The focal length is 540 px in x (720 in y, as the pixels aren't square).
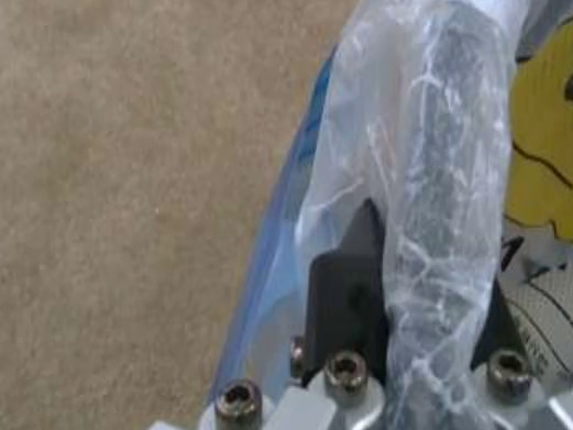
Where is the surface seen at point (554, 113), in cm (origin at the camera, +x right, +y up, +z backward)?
(9.6, 2.7, -18.3)

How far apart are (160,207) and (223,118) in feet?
0.34

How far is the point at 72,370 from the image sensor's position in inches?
17.39

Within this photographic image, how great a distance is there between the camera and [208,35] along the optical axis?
2.070 ft

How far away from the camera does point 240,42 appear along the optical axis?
632 mm

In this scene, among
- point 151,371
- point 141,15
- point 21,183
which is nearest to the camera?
point 151,371

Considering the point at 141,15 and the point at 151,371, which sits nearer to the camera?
the point at 151,371

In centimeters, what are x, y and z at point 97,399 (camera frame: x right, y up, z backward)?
(-14.5, -10.9, -43.1)

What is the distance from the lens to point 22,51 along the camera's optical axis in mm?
599

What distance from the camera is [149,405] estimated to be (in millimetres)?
431

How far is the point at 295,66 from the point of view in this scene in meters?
0.62

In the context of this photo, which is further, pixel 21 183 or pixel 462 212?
pixel 21 183

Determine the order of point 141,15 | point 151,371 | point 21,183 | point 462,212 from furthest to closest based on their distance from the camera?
point 141,15
point 21,183
point 151,371
point 462,212

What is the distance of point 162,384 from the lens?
0.44 m

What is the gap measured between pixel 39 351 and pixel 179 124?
21.2 cm

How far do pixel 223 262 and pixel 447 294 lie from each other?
407mm

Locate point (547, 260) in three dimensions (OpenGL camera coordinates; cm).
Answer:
(11.9, -1.5, -23.2)

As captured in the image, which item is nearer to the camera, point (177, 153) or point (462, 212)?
point (462, 212)

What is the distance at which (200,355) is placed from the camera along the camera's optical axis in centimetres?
45.3

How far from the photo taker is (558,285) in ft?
0.77

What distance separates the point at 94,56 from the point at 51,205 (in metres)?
0.15

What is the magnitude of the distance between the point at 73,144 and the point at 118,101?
0.190 feet

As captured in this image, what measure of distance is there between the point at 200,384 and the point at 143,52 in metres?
0.30
